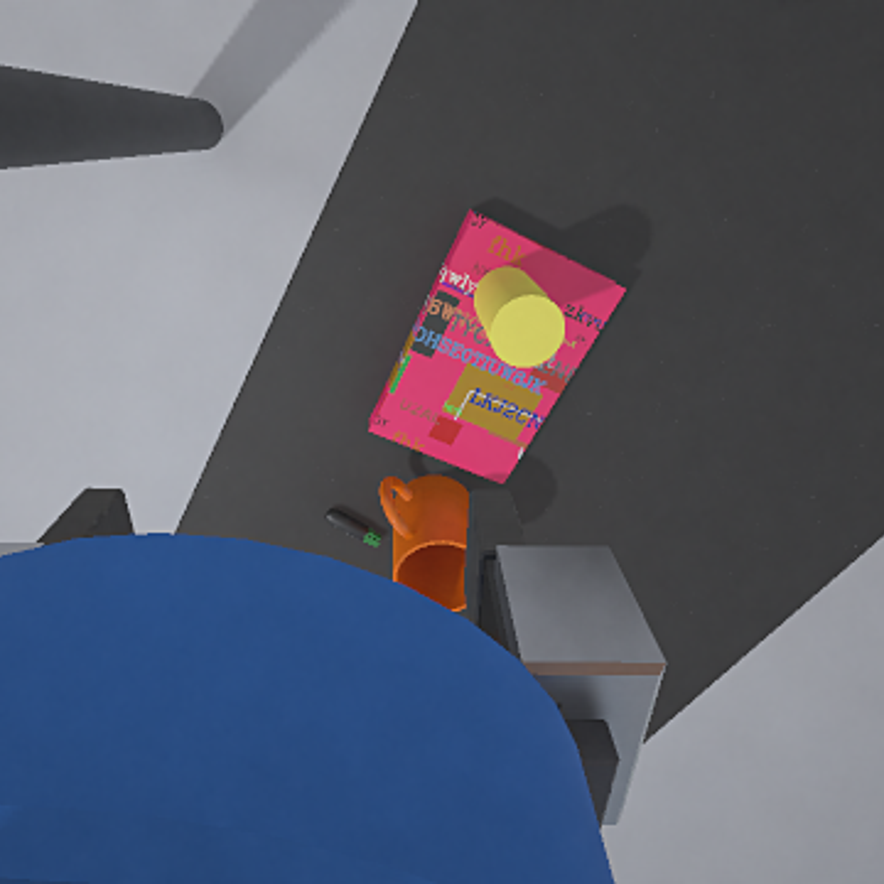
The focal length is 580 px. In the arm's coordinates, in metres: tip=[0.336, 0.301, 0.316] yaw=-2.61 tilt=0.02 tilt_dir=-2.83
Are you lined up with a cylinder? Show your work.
Cylinder: at (519, 317)
Where the gripper would land: (368, 241)
Gap right in the picture ≈ 0.094 m
Gap up in the picture ≈ -0.028 m
Picture right, in the arm's axes = (cos(yaw), sin(yaw)) = (cos(-2.61), sin(-2.61)) = (-0.862, -0.507)
Picture up, in the arm's axes = (-sin(yaw), cos(yaw)) = (0.507, -0.862)
Move = gap right × picture right + gap up × picture up = 0.094 × (-0.862, -0.507) + (-0.028) × (0.507, -0.862) = (-0.095, -0.024) m
Goal = tip + move = (0.336, 0.301) + (-0.095, -0.024) = (0.241, 0.277) m
Distance to move = √((-0.095)² + (-0.024)²) = 0.098 m
Lined up (within 0.02 m)? 0.098 ≥ 0.02, so no
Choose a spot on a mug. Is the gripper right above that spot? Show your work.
Mug: at (428, 524)
Where the gripper would land: (368, 241)
Gap right in the picture ≈ 0.044 m
Gap up in the picture ≈ -0.203 m
Picture right, in the arm's axes = (cos(yaw), sin(yaw)) = (cos(-2.61), sin(-2.61)) = (-0.862, -0.507)
Picture up, in the arm's axes = (-sin(yaw), cos(yaw)) = (0.507, -0.862)
Move = gap right × picture right + gap up × picture up = 0.044 × (-0.862, -0.507) + (-0.203) × (0.507, -0.862) = (-0.141, 0.153) m
Goal = tip + move = (0.336, 0.301) + (-0.141, 0.153) = (0.195, 0.454) m
Distance to move = √((-0.141)² + 0.153²) = 0.208 m
Lined up (within 0.02 m)? 0.208 ≥ 0.02, so no
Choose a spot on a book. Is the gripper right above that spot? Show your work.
Book: at (460, 367)
Where the gripper would land: (368, 241)
Gap right in the picture ≈ 0.069 m
Gap up in the picture ≈ -0.090 m
Picture right, in the arm's axes = (cos(yaw), sin(yaw)) = (cos(-2.61), sin(-2.61)) = (-0.862, -0.507)
Picture up, in the arm's axes = (-sin(yaw), cos(yaw)) = (0.507, -0.862)
Move = gap right × picture right + gap up × picture up = 0.069 × (-0.862, -0.507) + (-0.090) × (0.507, -0.862) = (-0.105, 0.043) m
Goal = tip + move = (0.336, 0.301) + (-0.105, 0.043) = (0.231, 0.344) m
Distance to move = √((-0.105)² + 0.043²) = 0.113 m
Lined up (within 0.02 m)? 0.113 ≥ 0.02, so no
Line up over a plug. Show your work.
Plug: at (352, 526)
Where the gripper would land: (368, 241)
Gap right in the picture ≈ -0.022 m
Gap up in the picture ≈ -0.248 m
Picture right, in the arm's axes = (cos(yaw), sin(yaw)) = (cos(-2.61), sin(-2.61)) = (-0.862, -0.507)
Picture up, in the arm's axes = (-sin(yaw), cos(yaw)) = (0.507, -0.862)
Move = gap right × picture right + gap up × picture up = -0.022 × (-0.862, -0.507) + (-0.248) × (0.507, -0.862) = (-0.107, 0.225) m
Goal = tip + move = (0.336, 0.301) + (-0.107, 0.225) = (0.229, 0.526) m
Distance to move = √((-0.107)² + 0.225²) = 0.249 m
Lined up before the move (within 0.02 m)? 0.249 ≥ 0.02, so no
